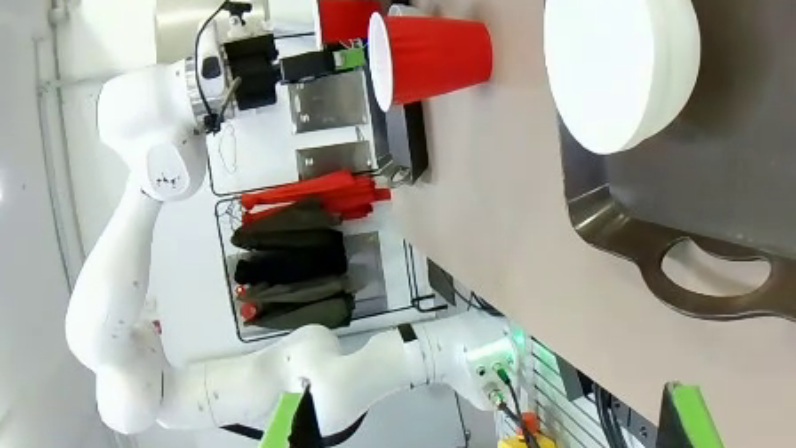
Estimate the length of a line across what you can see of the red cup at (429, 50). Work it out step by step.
Actual span ~ 7.5 cm
Edges: (429, 18), (429, 96)
Apparent span = 96 - 18 = 78 px
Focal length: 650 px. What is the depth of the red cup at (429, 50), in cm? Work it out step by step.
Distance = focal length * actual span / apparent span = 650 * 7.5 / 78 = 62.5 cm
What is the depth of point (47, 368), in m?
3.02
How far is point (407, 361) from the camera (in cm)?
105.9
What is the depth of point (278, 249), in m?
4.23
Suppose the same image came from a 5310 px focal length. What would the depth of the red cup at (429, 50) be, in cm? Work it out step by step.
Distance = focal length * actual span / apparent span = 5310 * 7.5 / 78 = 510.6 cm
